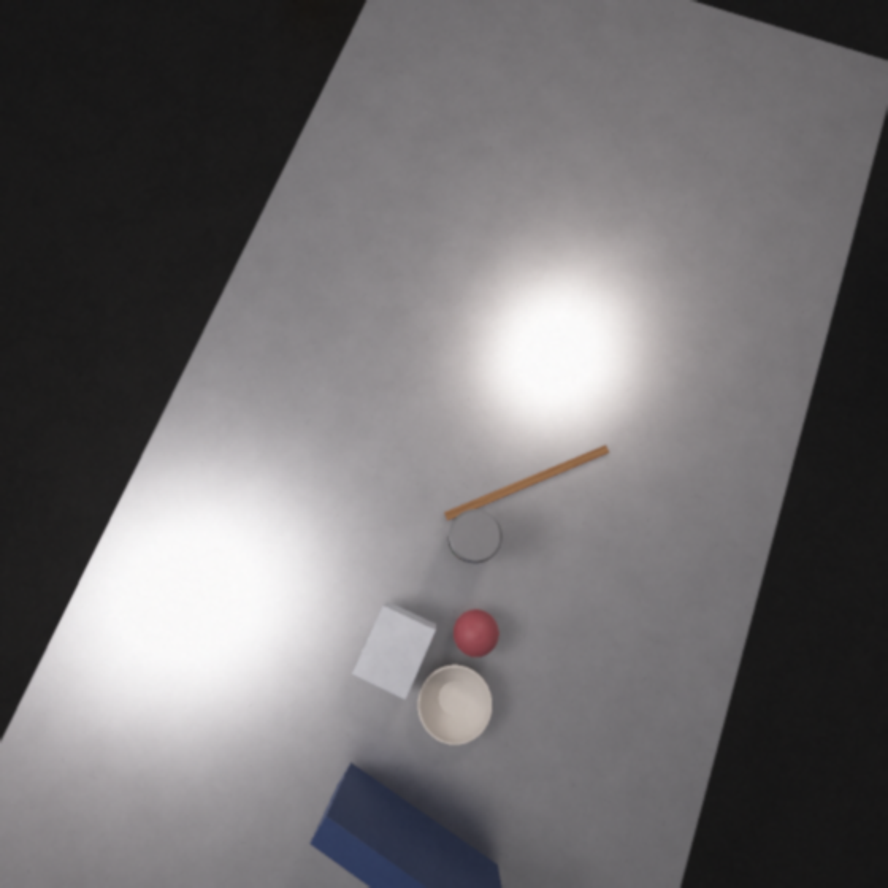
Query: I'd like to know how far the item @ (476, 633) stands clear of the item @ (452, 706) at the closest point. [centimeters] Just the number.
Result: 1.6
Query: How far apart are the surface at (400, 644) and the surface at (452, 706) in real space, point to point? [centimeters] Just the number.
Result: 13.9
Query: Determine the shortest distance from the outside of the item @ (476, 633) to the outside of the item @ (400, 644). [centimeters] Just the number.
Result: 2.6
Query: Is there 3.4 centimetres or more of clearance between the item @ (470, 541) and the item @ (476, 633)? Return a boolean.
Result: true
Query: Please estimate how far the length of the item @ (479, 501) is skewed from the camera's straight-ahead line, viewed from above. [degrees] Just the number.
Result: 67
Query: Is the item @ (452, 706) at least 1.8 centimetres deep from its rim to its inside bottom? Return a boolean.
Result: true
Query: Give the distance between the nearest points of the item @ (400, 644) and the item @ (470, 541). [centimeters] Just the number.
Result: 10.2
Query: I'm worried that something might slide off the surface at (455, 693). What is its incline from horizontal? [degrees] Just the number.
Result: 0
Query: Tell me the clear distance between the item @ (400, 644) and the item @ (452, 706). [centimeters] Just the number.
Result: 1.5
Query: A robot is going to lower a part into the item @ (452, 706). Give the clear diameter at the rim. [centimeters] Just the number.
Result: 9.9
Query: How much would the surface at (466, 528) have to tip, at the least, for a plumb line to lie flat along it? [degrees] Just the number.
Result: 90
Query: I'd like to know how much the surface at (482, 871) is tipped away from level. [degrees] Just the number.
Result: 90
